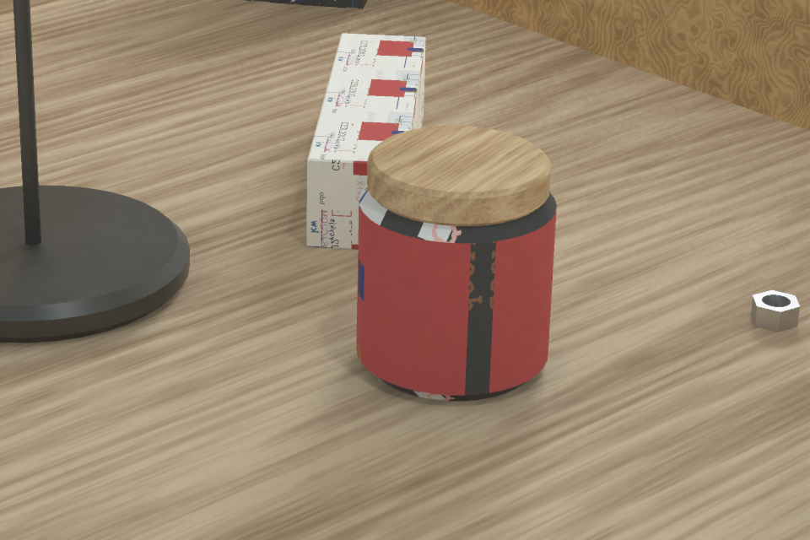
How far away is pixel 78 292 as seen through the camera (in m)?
1.004

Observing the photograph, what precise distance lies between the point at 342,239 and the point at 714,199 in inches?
7.80

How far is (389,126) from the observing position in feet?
3.657

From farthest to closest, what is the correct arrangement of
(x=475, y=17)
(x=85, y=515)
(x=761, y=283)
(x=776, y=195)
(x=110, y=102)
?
(x=475, y=17), (x=110, y=102), (x=776, y=195), (x=761, y=283), (x=85, y=515)

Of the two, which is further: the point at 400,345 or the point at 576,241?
the point at 576,241

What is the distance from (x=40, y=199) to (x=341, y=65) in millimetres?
185

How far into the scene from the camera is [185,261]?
1.046 metres

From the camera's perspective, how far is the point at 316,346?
3.289 ft

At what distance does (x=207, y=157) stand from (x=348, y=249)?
13.3 centimetres

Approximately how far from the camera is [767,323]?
3.369 feet

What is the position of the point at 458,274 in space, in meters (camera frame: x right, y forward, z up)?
(0.022, 0.929, -0.002)

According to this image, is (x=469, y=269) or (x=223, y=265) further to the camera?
(x=223, y=265)

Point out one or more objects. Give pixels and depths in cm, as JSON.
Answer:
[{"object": "nut", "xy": [774, 310], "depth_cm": 102.3}, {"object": "box", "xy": [355, 124], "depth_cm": 111.6}]

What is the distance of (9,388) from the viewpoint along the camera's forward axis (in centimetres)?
96.1

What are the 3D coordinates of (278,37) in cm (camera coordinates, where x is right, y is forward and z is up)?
(-7.5, 136.3, 13.7)

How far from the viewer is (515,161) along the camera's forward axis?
949 millimetres

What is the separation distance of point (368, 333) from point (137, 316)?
0.373 feet

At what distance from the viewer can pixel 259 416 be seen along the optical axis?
944 millimetres
